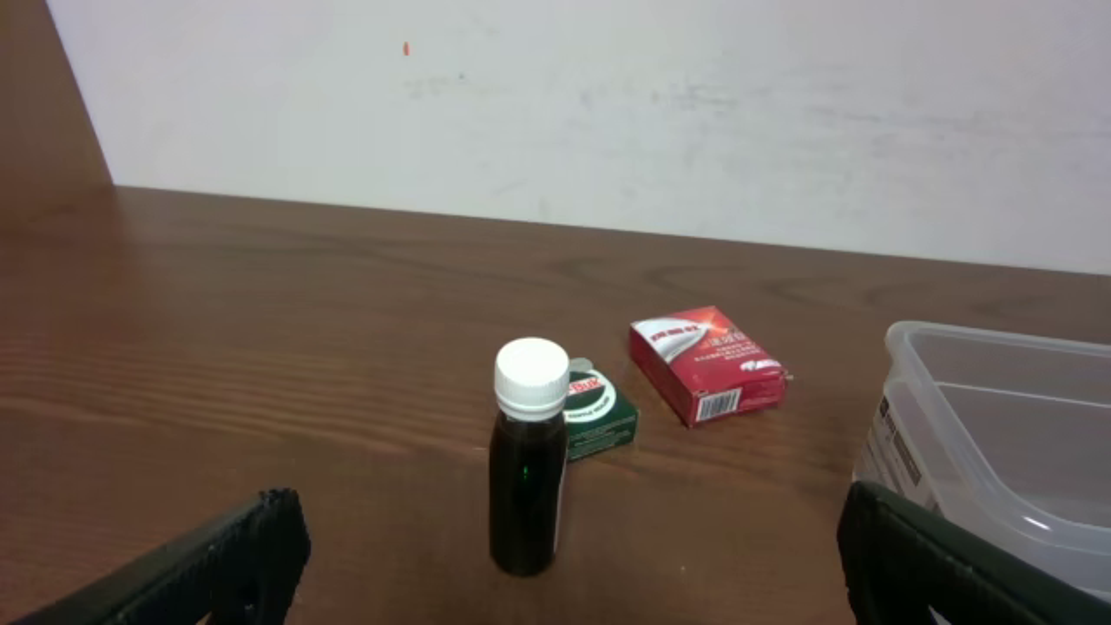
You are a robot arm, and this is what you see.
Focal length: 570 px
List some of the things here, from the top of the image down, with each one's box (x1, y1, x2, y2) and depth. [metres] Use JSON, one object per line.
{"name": "red box", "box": [630, 306, 786, 427], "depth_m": 0.362}
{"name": "clear plastic container", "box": [856, 321, 1111, 601], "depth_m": 0.310}
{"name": "black bottle", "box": [490, 339, 569, 576], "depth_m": 0.220}
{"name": "green box", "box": [564, 370, 639, 462], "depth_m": 0.322}

